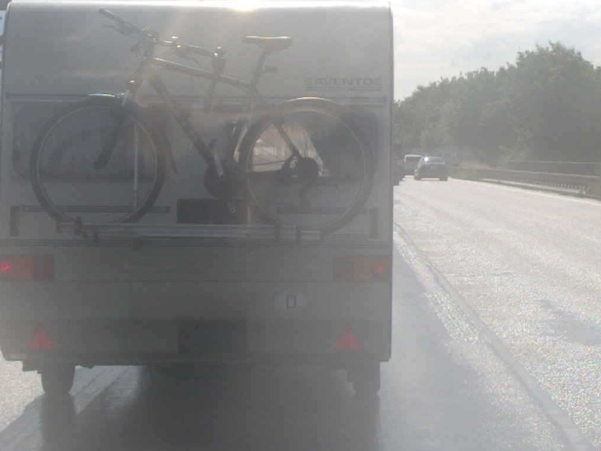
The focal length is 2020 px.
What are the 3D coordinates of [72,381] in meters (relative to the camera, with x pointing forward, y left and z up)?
(10.80, 1.21, -0.82)

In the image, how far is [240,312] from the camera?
10.8m

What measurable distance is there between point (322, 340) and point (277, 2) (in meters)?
1.87

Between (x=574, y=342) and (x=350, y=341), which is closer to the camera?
(x=350, y=341)

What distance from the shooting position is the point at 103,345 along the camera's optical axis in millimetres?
10801

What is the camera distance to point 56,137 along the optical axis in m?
10.4

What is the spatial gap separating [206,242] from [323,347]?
3.12 feet

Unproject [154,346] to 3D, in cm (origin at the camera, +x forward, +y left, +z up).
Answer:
(1082, 78, -64)

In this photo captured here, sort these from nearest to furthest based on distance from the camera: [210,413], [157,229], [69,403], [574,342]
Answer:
[157,229], [210,413], [69,403], [574,342]

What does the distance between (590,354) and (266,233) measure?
5.65 m

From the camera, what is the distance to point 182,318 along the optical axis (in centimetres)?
1076

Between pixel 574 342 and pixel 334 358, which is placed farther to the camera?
pixel 574 342

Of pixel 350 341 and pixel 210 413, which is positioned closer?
pixel 350 341

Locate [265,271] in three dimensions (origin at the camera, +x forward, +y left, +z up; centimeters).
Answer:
(1066, 18, -24)

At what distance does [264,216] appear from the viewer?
10605 mm

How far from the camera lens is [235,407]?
474 inches

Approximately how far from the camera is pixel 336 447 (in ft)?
34.7

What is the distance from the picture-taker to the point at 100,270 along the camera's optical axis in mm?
10676

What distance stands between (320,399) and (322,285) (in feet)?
2.02

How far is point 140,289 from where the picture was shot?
10.7m

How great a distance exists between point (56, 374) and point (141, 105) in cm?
157

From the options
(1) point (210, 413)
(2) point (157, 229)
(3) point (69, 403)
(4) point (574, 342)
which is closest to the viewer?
(2) point (157, 229)

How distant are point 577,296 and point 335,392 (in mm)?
10870
